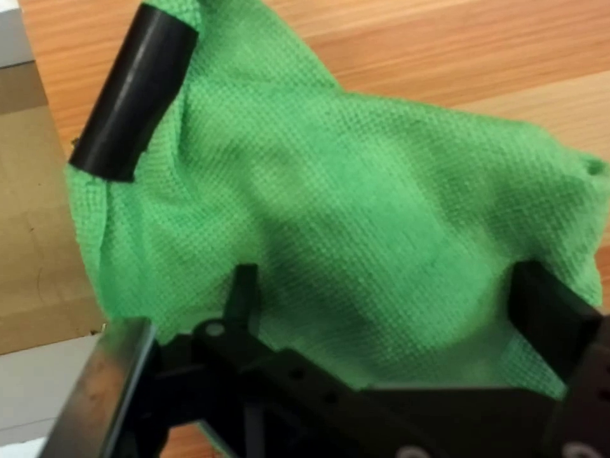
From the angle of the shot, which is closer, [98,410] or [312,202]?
[98,410]

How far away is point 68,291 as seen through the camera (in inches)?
10.63

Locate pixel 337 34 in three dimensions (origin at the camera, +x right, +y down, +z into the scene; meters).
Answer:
(0.010, -0.063, 0.150)

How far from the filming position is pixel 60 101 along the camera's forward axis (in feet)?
0.501

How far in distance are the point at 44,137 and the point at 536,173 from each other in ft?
0.747

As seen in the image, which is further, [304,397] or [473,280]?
[473,280]

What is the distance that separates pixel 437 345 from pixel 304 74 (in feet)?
0.316

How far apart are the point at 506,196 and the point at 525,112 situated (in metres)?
0.034

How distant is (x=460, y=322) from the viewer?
153 mm

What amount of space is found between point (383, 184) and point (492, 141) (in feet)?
0.114

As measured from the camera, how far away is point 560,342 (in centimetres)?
13.1

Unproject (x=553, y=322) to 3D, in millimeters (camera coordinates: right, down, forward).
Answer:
(71, 27, 134)

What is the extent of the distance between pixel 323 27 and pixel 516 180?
3.04 inches

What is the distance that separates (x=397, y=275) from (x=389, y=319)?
0.58 inches

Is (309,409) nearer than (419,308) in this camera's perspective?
Yes

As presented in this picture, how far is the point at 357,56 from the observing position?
0.152 m

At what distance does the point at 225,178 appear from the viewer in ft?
0.487

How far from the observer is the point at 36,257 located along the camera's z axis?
263 millimetres

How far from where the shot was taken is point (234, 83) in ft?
0.468

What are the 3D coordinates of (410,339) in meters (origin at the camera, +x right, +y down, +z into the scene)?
(0.034, 0.036, 0.150)

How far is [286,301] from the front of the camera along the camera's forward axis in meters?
0.156
